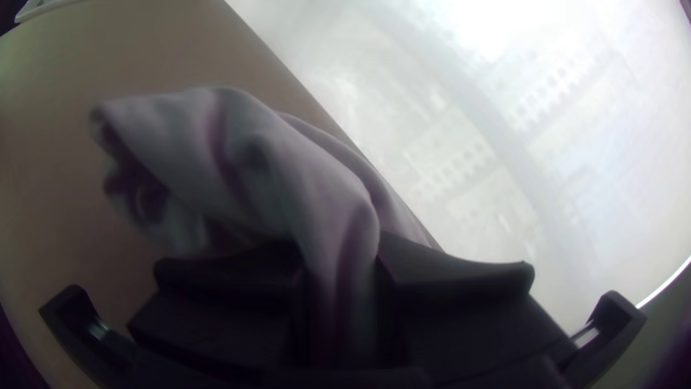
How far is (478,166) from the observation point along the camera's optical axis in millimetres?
514

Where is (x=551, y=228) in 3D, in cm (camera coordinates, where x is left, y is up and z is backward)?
(-49.7, -15.4, -43.0)

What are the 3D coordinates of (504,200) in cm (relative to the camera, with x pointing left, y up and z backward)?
(-37.3, -8.4, -49.5)

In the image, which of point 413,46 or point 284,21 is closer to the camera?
point 413,46

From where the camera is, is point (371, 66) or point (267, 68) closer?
point (267, 68)

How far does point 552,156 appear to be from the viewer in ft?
1.33

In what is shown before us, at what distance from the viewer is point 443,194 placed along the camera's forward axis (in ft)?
1.87

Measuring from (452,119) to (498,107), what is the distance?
0.11 meters

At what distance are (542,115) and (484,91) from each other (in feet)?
0.47

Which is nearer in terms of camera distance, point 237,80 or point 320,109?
point 237,80

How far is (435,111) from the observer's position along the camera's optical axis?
1.751 feet

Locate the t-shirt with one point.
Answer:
(273,155)

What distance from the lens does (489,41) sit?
1.357ft

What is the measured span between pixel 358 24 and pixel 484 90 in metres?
0.35

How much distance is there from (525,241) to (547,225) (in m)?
0.07

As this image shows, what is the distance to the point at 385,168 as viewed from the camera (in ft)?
2.06

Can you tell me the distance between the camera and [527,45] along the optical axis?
36.4 cm

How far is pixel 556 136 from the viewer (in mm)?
387
